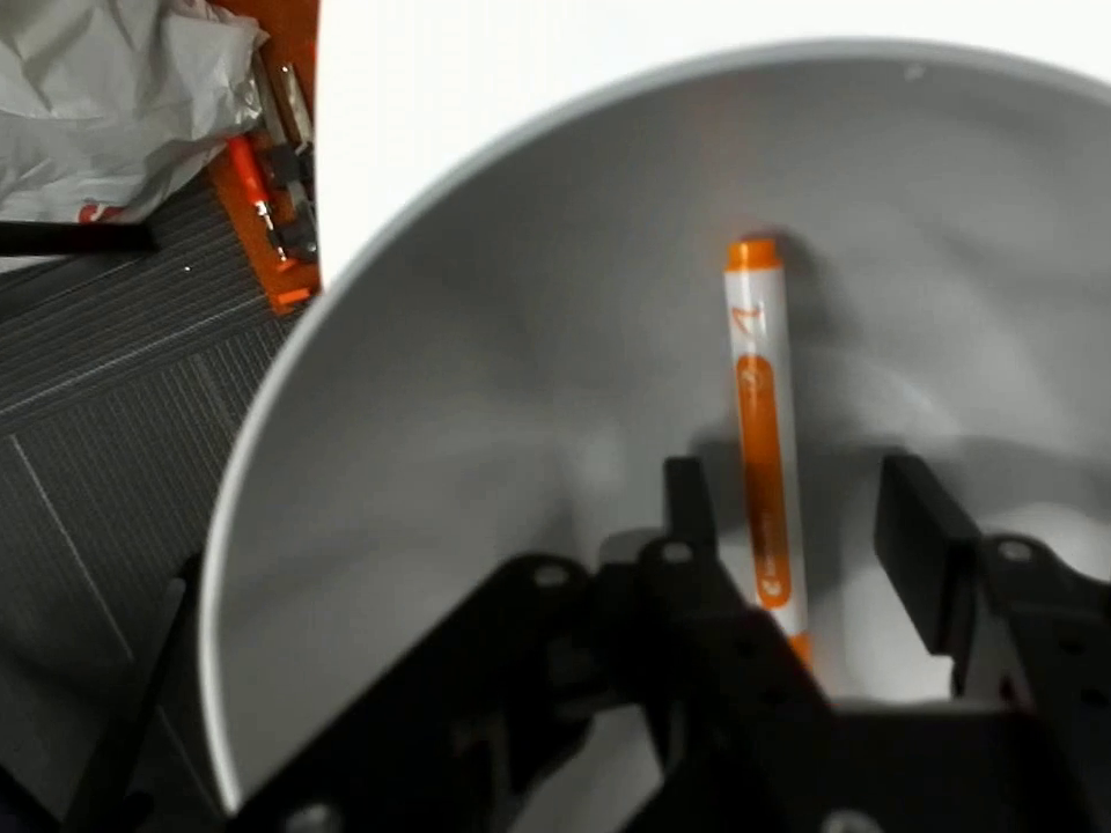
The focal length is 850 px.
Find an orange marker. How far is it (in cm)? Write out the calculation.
Position in the image: (766, 440)
Edges: (739, 454), (796, 449)
Size in pixels = √((796 - 739)² + (454 - 449)²) = 57 px
Physical size ≈ 1.1 cm
Depth = focal length · physical size / size in pixels = 850 · 1.1 / 57 = 16.4 cm
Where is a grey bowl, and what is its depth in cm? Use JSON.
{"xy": [442, 406], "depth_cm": 13.4}
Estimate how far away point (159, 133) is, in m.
0.77
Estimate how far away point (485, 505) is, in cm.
15.6
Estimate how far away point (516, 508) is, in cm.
16.4
